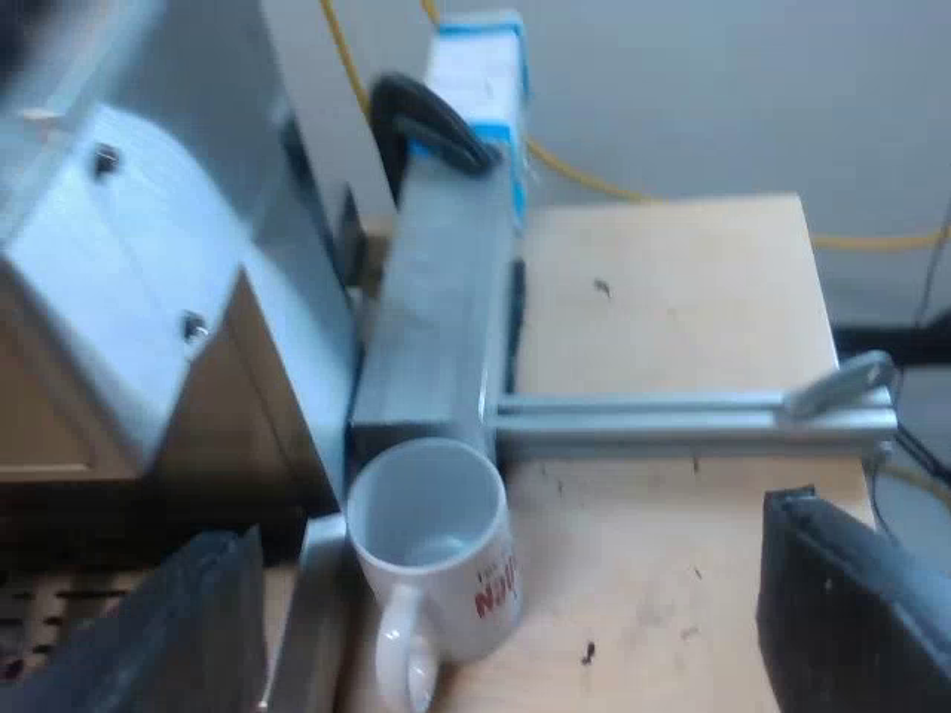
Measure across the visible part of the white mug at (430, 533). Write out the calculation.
Physical span ≈ 12.2 cm
Edge pixels: (413, 440), (455, 662)
Span in the image = √((455 − 413)² + (662 − 440)²) = 226 px
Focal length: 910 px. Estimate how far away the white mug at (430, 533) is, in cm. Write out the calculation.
Distance = focal length × physical span / span in the image = 910 × 12.2 / 226 = 49.1 cm
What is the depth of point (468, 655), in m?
0.491
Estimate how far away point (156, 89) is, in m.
0.340
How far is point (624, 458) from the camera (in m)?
0.579
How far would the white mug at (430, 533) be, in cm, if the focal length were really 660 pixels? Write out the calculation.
Distance = focal length × physical span / span in the image = 660 × 12.2 / 226 = 35.6 cm
